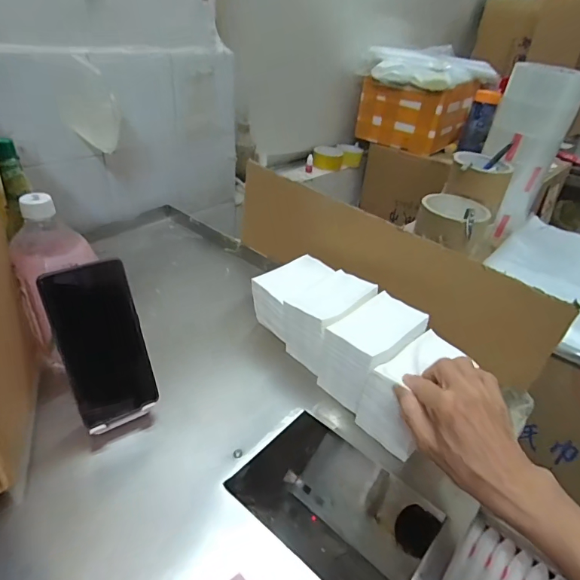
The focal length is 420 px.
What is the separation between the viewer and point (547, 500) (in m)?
0.308

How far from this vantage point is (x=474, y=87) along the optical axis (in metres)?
1.259

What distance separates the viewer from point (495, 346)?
49.4 centimetres

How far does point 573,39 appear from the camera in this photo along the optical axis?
4.474 feet

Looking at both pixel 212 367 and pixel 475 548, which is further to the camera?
pixel 212 367

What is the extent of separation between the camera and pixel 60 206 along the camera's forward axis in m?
0.670

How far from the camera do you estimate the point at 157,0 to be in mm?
672

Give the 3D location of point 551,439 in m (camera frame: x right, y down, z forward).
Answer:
(0.366, 0.210, 0.588)

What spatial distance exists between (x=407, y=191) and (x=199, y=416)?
103.3cm

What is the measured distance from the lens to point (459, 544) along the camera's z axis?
41.9cm

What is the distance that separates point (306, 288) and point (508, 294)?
23.1 centimetres

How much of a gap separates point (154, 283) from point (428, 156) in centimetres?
90.6

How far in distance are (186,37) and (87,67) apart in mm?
231

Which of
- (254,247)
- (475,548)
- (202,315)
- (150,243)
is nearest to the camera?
(475,548)

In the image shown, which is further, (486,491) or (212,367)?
(212,367)

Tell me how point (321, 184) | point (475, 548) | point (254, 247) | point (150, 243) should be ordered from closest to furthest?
point (475, 548)
point (254, 247)
point (150, 243)
point (321, 184)

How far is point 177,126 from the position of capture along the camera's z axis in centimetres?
79.4

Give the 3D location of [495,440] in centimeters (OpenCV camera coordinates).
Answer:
(16.2, 11.9, 33.1)

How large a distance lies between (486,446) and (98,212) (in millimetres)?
675

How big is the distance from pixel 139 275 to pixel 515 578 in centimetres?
61.3

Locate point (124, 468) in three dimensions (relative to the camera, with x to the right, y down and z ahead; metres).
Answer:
(-0.168, 0.182, 0.425)

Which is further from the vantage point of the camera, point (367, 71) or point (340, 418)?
point (367, 71)

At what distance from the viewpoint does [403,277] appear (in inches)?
21.04
